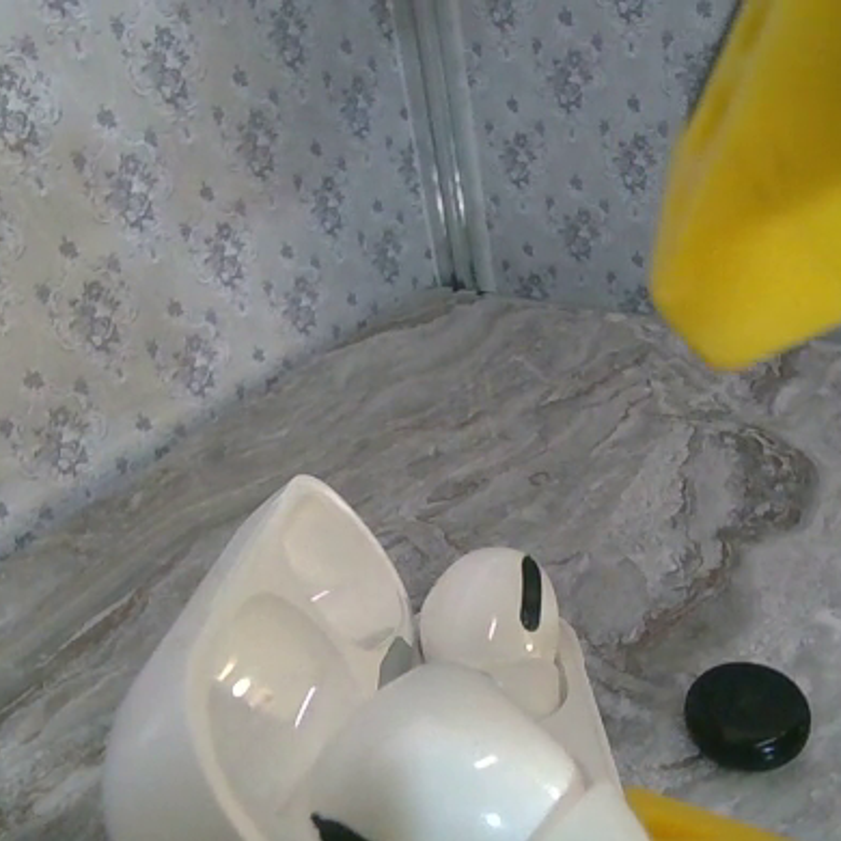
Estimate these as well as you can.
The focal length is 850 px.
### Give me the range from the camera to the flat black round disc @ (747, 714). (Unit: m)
~0.337 meters

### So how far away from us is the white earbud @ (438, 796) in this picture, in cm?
~5.3 centimeters

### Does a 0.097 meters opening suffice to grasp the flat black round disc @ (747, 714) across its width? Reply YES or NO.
YES

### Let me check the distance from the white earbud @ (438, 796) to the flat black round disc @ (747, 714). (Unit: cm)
~31.1 centimeters

